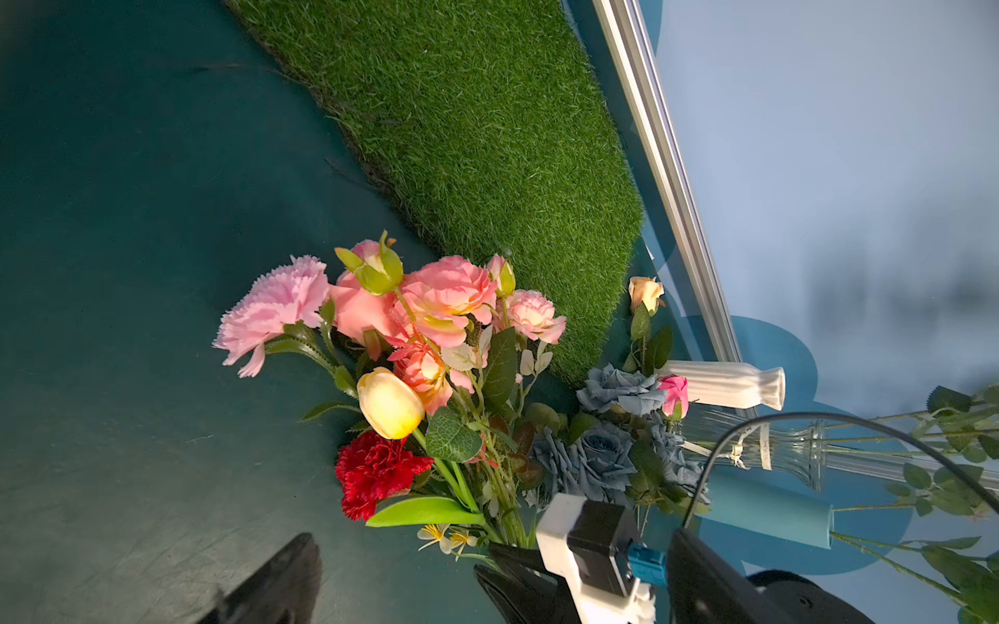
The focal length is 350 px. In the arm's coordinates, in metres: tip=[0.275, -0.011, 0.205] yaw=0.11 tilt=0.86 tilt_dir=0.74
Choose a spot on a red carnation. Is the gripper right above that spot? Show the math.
Red carnation: at (373, 470)
Going straight down, the gripper lands at: (300, 416)
Error right in the image ≈ 0.031 m
Error up in the image ≈ -0.029 m
Image right, in the arm's axes = (cos(yaw), sin(yaw)) = (cos(0.11), sin(0.11)) = (0.994, 0.110)
Image up, in the arm's axes = (-sin(yaw), cos(yaw)) = (-0.110, 0.994)
Move = error right × image right + error up × image up = 0.031 × (0.994, 0.110) + (-0.029) × (-0.110, 0.994) = (0.034, -0.025) m
New position = tip + move = (0.275, -0.011) + (0.034, -0.025) = (0.309, -0.036) m
Distance to move = √(0.034² + (-0.025)²) = 0.042 m
Lined up (within 0.02 m)? 0.042 ≥ 0.02, so no
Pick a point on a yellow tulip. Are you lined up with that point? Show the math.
Yellow tulip: at (388, 403)
Going straight down, the gripper lands at: (300, 416)
Error right in the image ≈ 0.029 m
Error up in the image ≈ 0.014 m
Image right, in the arm's axes = (cos(yaw), sin(yaw)) = (cos(0.11), sin(0.11)) = (0.994, 0.110)
Image up, in the arm's axes = (-sin(yaw), cos(yaw)) = (-0.110, 0.994)
Move = error right × image right + error up × image up = 0.029 × (0.994, 0.110) + 0.014 × (-0.110, 0.994) = (0.027, 0.017) m
New position = tip + move = (0.275, -0.011) + (0.027, 0.017) = (0.302, 0.006) m
Distance to move = √(0.027² + 0.017²) = 0.032 m
Lined up (within 0.02 m)? 0.032 ≥ 0.02, so no
